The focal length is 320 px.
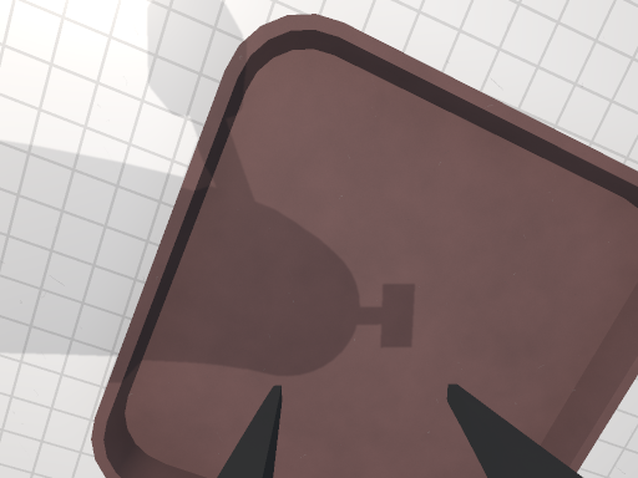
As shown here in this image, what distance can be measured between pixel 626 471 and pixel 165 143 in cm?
41.3

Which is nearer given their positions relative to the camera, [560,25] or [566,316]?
[560,25]

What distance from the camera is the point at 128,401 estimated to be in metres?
0.22

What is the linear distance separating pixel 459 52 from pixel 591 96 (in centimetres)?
9.0

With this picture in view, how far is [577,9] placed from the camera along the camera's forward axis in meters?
0.19

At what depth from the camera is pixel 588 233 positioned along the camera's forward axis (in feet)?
0.70

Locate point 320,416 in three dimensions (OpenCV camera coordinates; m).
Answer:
(0.001, 0.126, 0.226)

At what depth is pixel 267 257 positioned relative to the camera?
0.21m

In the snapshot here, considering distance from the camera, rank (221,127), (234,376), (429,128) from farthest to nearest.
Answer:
(234,376) > (429,128) > (221,127)

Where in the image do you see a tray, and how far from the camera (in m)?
[374, 274], 0.211 m

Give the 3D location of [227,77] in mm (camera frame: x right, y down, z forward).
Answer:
(-48, -84, 167)

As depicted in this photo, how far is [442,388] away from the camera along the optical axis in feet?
0.74

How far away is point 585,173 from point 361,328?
17.1cm

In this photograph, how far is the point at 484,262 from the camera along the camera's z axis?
213 millimetres

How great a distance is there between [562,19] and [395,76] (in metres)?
0.11

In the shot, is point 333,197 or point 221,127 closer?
point 221,127

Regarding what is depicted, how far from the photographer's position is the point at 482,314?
21.9cm

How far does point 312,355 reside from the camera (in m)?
0.22
